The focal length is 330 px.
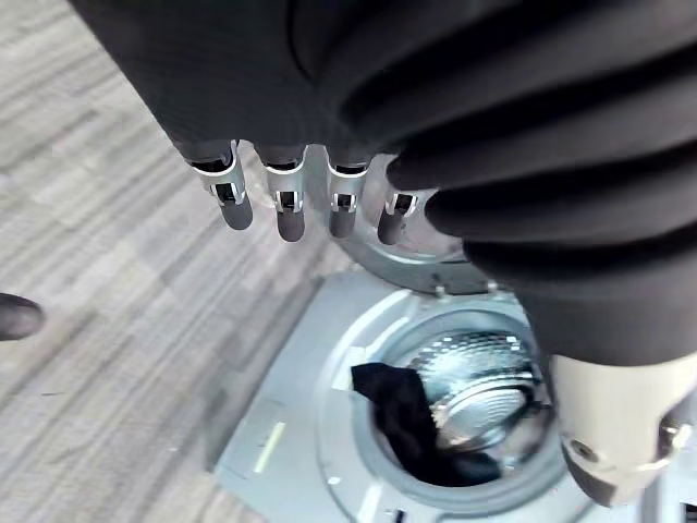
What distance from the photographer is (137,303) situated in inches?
22.92

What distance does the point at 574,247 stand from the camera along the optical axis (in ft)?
0.227

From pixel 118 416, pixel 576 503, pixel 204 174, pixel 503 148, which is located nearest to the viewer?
pixel 503 148

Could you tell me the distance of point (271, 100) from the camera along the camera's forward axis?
76mm

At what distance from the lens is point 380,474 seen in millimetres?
545

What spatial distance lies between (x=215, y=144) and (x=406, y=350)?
620 millimetres

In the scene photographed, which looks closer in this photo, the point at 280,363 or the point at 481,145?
the point at 481,145

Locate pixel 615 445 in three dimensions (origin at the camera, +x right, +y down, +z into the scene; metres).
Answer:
(0.123, 0.082, 0.157)

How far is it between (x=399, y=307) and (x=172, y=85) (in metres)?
0.673

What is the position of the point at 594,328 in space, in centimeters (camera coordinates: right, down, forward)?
(6.7, 1.6, 9.4)

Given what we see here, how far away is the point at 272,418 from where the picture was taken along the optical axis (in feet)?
2.258

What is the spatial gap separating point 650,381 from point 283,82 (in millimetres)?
155

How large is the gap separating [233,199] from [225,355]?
0.589 meters

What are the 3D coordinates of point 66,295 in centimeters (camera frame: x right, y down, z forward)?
(-46.1, 3.8, 52.1)

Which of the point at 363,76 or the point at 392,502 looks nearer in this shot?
the point at 363,76

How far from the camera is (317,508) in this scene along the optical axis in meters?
0.634

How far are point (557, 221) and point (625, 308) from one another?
42 mm

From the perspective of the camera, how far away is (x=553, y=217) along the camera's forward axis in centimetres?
6.3

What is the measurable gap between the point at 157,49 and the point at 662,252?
0.107 m

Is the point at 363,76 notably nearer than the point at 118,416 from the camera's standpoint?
Yes

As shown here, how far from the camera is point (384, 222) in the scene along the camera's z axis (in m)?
0.171

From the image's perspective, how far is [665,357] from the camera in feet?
0.356

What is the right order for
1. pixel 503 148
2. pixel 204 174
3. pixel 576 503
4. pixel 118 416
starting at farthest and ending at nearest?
pixel 118 416, pixel 576 503, pixel 204 174, pixel 503 148
